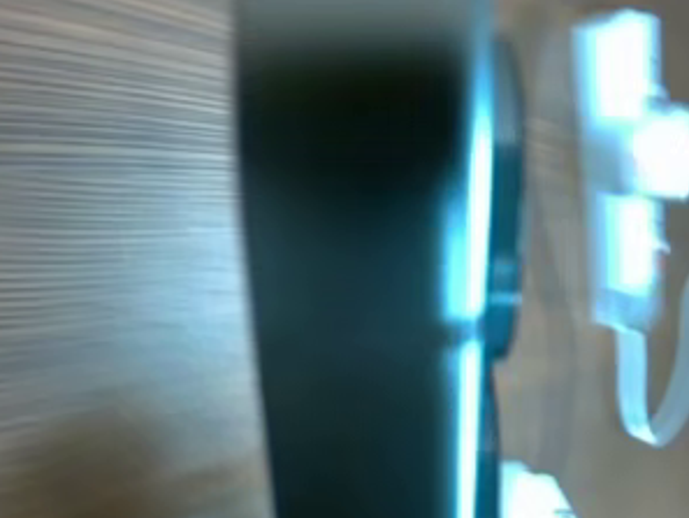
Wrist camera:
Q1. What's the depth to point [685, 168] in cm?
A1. I'd say 43.7 cm.

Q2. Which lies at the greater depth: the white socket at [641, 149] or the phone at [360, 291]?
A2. The farther one is the white socket.

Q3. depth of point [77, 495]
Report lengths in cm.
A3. 20.6 cm from the camera.

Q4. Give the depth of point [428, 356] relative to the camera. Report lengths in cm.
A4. Somewhere near 4.9 cm.

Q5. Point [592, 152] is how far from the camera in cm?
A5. It's roughly 46.3 cm from the lens.

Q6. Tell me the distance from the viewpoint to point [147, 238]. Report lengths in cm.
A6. The camera is 21.8 cm from point [147, 238].

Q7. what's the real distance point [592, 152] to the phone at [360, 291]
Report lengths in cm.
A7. About 44.7 cm apart.

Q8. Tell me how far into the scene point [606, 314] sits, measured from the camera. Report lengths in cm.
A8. 50.7 cm or so.

